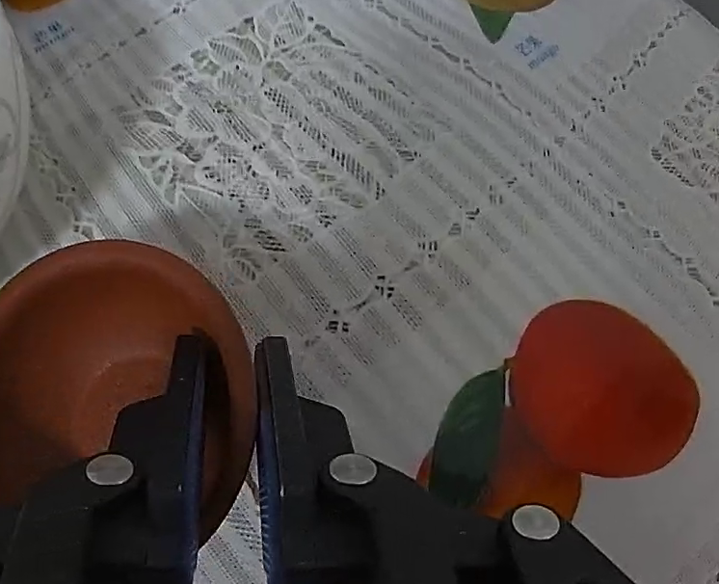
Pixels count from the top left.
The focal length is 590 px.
What distance is pixel [269, 202] from the camera at? Reply in plain English.
=> 15.7 centimeters.
Find the distance between pixel [129, 374] and the camera. Reply in plain English.
=> About 12.2 centimeters.
Compute the depth of pixel [304, 241] in camera coordinates. Reply in plain English.
=> Pixel [304, 241] sits about 15.4 centimeters away.
From the camera, how far is pixel [399, 450]? Reply in plain English.
=> Somewhere near 13.6 centimeters.
Which of pixel [604, 427] or pixel [105, 564] is the shorter distance from the camera? Reply in plain English.
=> Closer: pixel [105, 564]
What's the camera depth reading for pixel [582, 479]? Reply in plain English.
=> Looks like 13.3 centimeters.
